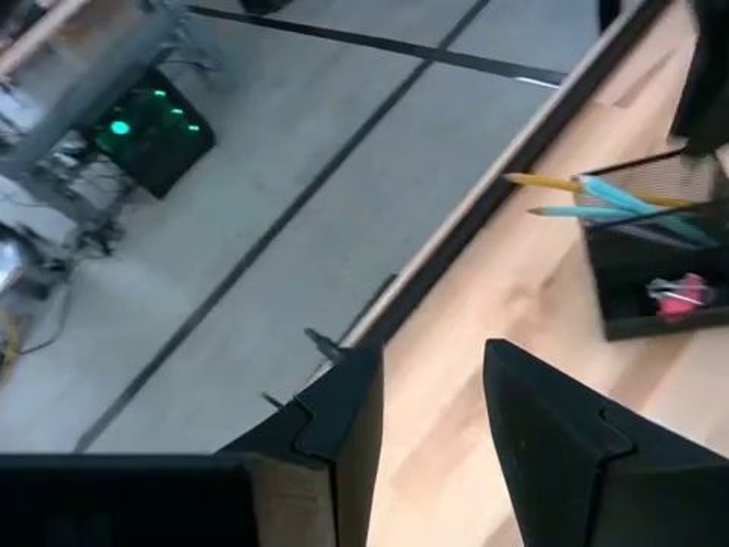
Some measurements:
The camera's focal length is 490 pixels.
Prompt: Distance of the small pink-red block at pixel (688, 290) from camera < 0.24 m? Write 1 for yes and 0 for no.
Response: 0

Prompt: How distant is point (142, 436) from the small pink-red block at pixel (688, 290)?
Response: Straight line: 1.90 m.

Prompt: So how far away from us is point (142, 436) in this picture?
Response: Depth: 1.83 m.

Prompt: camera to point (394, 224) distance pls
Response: 1.81 m.

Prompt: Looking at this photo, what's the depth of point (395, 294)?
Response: 0.52 m or so.

